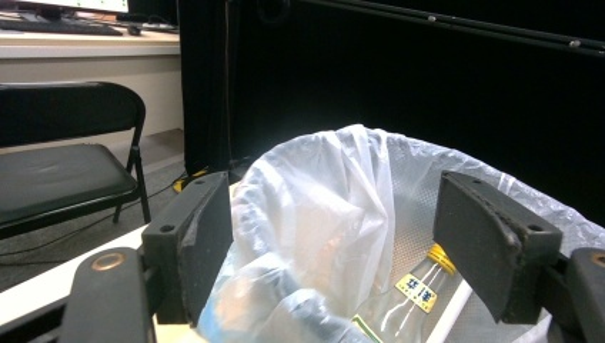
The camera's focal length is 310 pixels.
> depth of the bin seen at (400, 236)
12.2 inches
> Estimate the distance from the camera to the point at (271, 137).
67.0 inches
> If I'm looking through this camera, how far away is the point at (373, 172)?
11.4 inches
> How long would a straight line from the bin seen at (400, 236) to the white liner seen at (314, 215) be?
4.3 inches
